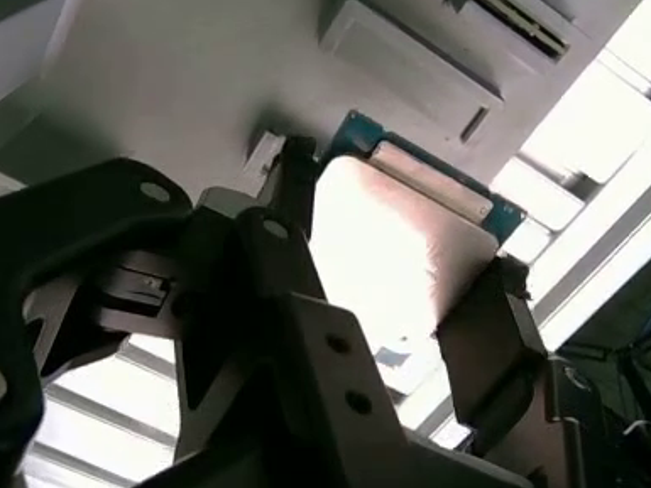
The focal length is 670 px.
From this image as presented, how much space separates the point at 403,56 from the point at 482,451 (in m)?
0.12

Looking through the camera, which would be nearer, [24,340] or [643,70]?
[24,340]

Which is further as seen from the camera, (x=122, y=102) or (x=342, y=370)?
(x=122, y=102)

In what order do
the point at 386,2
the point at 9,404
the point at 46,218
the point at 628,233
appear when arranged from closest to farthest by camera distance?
the point at 9,404 < the point at 46,218 < the point at 386,2 < the point at 628,233

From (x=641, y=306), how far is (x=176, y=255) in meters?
1.33

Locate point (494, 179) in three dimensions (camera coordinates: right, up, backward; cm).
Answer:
(6.0, 2.3, -23.8)

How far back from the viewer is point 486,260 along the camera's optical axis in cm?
14.5

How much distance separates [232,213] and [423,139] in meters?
0.12

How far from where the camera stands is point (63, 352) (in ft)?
0.32

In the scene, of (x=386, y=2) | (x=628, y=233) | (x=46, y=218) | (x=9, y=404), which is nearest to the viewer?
(x=9, y=404)

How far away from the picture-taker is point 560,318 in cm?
26.7

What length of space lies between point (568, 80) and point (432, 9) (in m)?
0.05

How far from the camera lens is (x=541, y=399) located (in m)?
0.11

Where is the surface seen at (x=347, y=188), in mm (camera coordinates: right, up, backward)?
(4, 11, -136)

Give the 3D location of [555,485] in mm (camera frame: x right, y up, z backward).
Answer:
(31, -32, -87)

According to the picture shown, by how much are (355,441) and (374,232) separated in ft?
0.24

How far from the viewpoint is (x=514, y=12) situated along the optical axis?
181mm

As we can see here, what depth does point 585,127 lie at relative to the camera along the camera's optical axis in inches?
8.96

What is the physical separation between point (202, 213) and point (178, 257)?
0.58 inches

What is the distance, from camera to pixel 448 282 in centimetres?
14.8

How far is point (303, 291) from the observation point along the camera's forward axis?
0.10 m

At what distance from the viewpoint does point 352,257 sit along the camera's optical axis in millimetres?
144

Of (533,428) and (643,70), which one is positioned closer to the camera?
(533,428)
